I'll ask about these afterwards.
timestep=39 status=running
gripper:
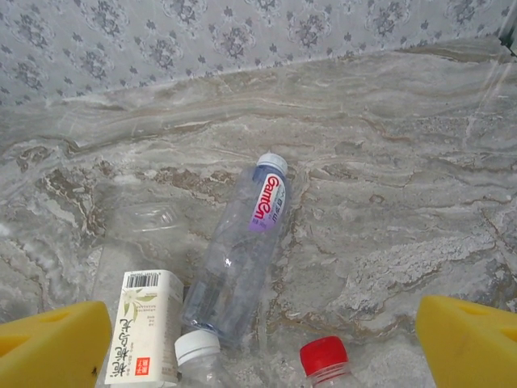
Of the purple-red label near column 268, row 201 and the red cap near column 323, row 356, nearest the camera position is the red cap.
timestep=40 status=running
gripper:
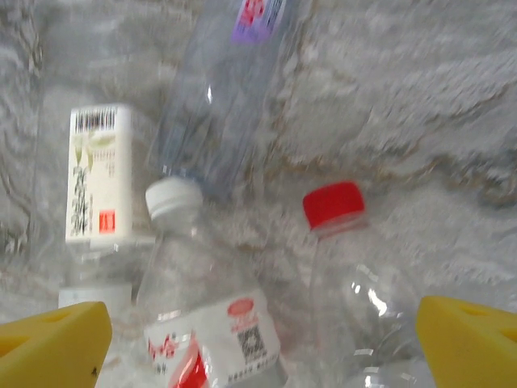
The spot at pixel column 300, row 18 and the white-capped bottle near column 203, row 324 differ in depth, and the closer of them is the white-capped bottle near column 203, row 324.
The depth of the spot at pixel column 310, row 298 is 7.6 inches.
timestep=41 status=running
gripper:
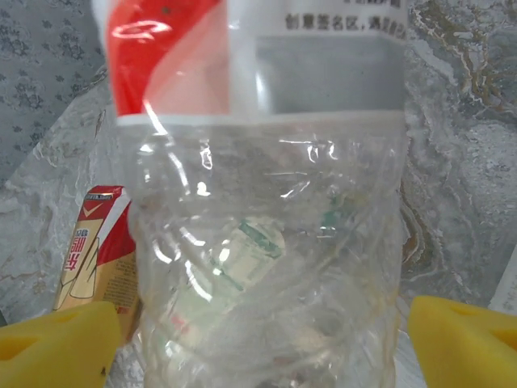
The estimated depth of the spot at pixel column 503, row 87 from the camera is 9.9 inches.
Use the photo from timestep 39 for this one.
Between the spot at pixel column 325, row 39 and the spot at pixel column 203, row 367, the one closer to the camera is the spot at pixel column 203, row 367.
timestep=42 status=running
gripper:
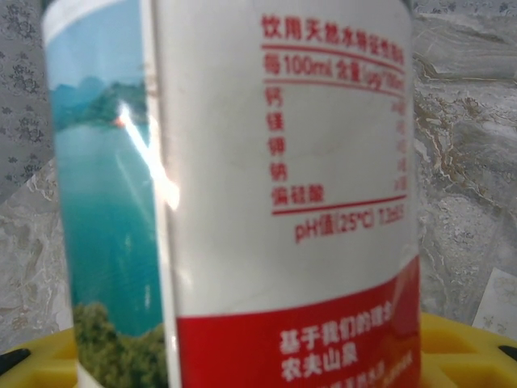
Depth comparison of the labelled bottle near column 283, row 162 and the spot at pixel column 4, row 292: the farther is the spot at pixel column 4, row 292.
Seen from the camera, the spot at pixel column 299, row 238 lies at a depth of 1.9 inches.
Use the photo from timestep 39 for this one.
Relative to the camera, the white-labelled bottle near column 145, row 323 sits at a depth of 9.2 inches.
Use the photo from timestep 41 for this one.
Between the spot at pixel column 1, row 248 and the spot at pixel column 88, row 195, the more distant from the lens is the spot at pixel column 1, row 248.
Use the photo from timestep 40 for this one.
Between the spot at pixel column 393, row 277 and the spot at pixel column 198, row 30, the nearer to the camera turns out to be the spot at pixel column 393, row 277.
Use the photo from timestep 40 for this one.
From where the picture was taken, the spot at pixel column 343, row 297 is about 7.4 inches away.
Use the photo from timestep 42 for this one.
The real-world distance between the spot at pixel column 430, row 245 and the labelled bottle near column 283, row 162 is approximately 10.8 inches.
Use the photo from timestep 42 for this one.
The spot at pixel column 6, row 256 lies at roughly 17.0 inches from the camera.
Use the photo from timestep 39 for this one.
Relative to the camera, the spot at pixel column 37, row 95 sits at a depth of 21.4 inches.
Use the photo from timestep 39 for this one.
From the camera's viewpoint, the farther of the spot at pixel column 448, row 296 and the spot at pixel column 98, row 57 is the spot at pixel column 98, row 57.
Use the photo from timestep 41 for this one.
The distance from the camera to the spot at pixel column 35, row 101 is 21.5 inches.
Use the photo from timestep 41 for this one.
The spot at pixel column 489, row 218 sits 8.5 inches from the camera.
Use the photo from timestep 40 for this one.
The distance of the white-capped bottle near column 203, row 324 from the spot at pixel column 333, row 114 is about 6.0 inches.
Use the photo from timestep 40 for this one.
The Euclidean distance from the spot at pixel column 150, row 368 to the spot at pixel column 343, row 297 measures 5.2 inches.
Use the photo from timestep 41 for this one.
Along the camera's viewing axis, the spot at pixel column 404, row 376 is 7.8 inches out.
